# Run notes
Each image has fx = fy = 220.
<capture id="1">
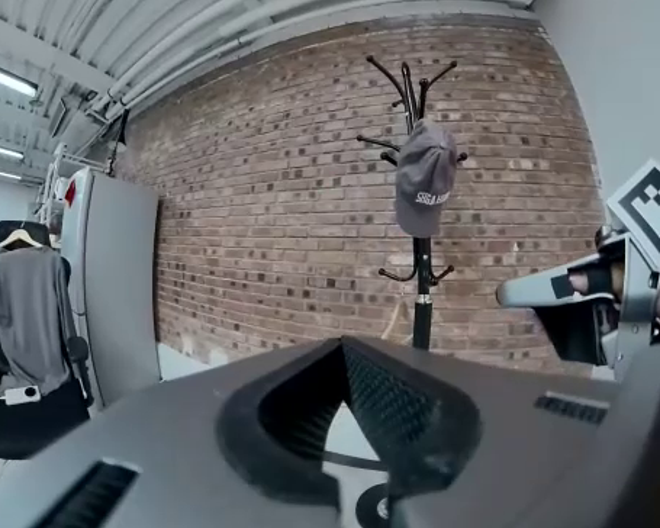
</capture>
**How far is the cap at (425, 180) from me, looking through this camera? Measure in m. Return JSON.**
{"result_m": 0.432}

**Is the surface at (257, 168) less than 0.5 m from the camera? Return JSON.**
{"result": false}

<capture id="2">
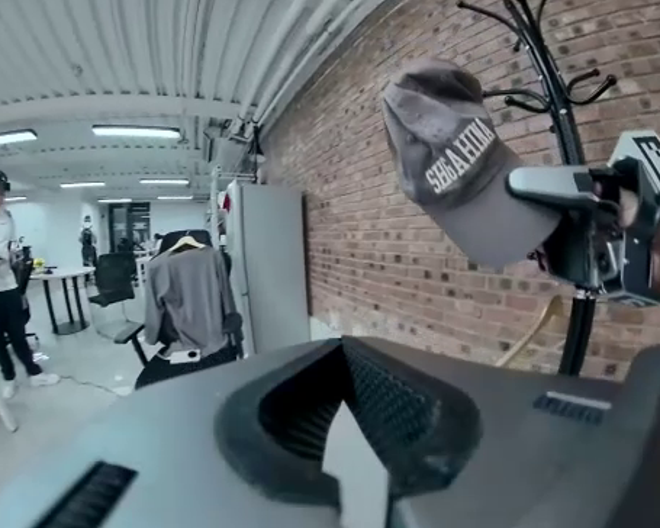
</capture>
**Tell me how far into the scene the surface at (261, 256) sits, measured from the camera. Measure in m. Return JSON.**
{"result_m": 1.684}

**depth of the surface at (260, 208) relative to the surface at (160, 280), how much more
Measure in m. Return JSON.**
{"result_m": 0.472}

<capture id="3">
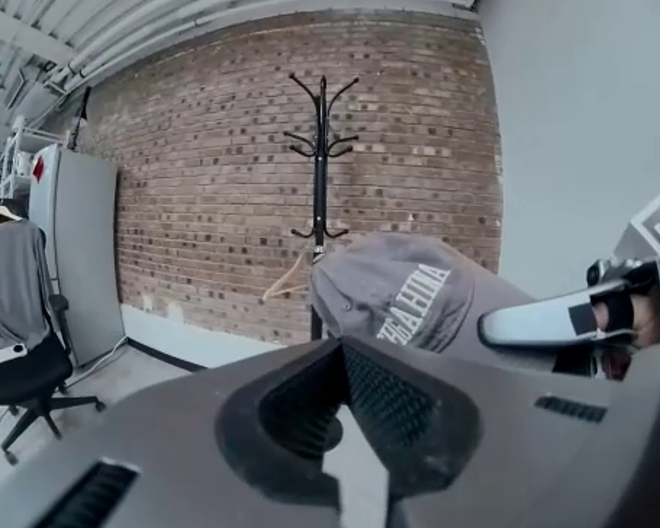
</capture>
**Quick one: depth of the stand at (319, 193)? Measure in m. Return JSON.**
{"result_m": 0.870}

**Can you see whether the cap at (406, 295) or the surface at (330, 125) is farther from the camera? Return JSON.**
{"result": "surface at (330, 125)"}

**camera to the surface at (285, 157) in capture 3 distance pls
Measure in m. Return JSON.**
{"result_m": 1.149}

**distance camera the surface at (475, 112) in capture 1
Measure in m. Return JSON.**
{"result_m": 0.767}

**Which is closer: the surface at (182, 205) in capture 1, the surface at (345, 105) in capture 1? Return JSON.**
{"result": "surface at (345, 105) in capture 1"}

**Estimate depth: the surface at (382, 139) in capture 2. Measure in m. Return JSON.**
{"result_m": 1.053}

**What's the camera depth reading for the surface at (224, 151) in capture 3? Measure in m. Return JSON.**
{"result_m": 1.193}

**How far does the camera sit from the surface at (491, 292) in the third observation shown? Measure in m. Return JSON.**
{"result_m": 0.171}

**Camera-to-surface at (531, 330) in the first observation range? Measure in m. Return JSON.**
{"result_m": 0.761}

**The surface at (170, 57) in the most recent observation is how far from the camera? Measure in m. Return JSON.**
{"result_m": 1.114}

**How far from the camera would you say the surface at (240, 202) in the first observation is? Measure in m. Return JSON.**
{"result_m": 1.197}

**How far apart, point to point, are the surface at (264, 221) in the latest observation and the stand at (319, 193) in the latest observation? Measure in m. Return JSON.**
{"result_m": 0.498}

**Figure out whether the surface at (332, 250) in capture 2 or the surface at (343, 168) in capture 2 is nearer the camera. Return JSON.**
{"result": "surface at (343, 168) in capture 2"}

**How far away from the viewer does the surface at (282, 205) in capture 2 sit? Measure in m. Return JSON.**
{"result_m": 1.725}

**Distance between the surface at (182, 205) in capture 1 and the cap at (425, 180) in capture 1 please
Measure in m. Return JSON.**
{"result_m": 1.597}

